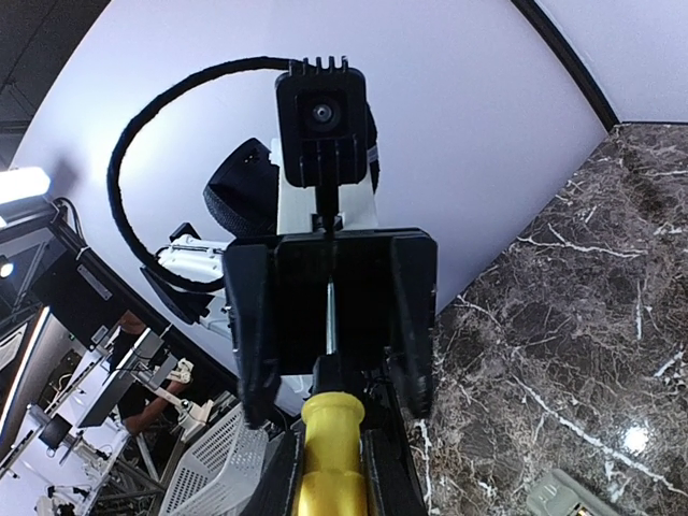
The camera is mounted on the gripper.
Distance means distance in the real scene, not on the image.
A straight line from the spot at pixel [520, 426] to the spot at pixel [634, 248] would be 28.1 cm long.
Between the spot at pixel [386, 160] and the spot at pixel [285, 341], the distance is 53.9 cm.
Judging by eye, the spot at pixel [520, 426] is 36.3 cm from the camera.
Of the spot at pixel [285, 341] and the spot at pixel [42, 80], the one with the larger depth is the spot at pixel [42, 80].
